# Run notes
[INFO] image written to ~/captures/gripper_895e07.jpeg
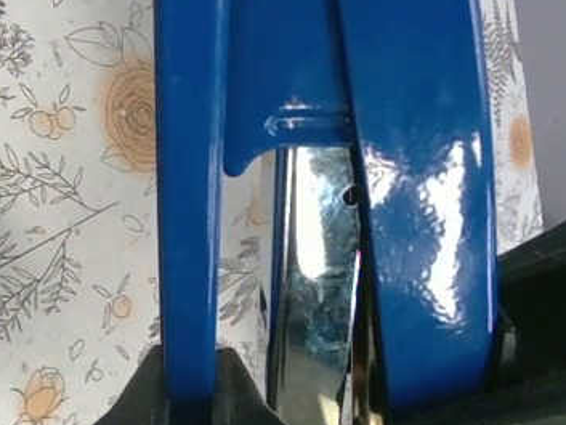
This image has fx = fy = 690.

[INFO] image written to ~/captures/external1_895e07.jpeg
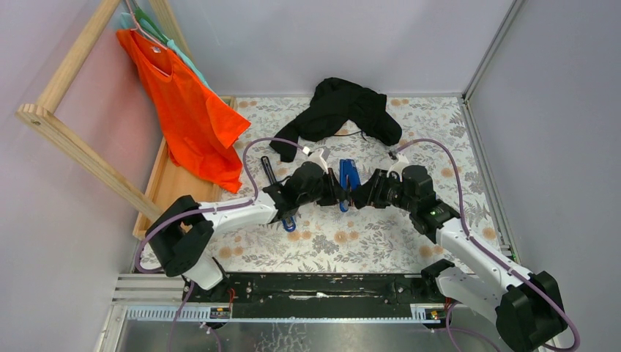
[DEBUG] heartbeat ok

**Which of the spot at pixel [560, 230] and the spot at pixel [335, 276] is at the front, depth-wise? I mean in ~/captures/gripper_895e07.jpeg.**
The spot at pixel [335, 276] is the nearer one.

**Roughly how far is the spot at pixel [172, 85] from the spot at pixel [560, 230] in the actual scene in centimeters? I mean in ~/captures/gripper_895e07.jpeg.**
Looks like 10.4 cm.

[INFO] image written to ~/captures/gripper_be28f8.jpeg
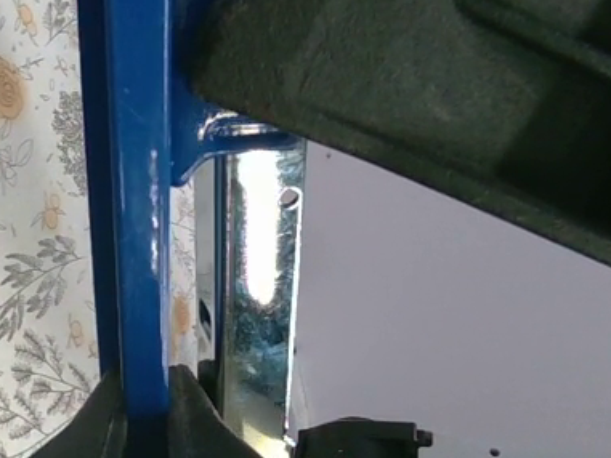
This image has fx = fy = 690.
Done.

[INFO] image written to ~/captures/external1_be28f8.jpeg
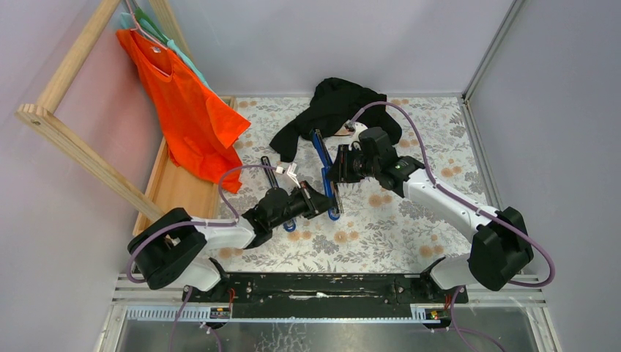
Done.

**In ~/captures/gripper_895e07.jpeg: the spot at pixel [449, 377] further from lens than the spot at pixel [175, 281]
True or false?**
True.

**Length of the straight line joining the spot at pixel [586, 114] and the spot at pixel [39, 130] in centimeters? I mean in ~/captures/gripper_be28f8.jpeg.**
Roughly 28.8 cm in a straight line.

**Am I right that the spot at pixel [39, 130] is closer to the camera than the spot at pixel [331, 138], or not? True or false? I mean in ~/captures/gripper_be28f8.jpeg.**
False.

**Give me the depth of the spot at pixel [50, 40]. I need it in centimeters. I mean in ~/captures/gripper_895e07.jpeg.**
The depth is 24.7 cm.

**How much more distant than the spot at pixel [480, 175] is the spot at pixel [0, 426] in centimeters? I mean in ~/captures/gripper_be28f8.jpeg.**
About 16.7 cm.

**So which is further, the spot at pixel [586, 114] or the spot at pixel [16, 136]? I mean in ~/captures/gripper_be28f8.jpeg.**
The spot at pixel [16, 136] is further away.

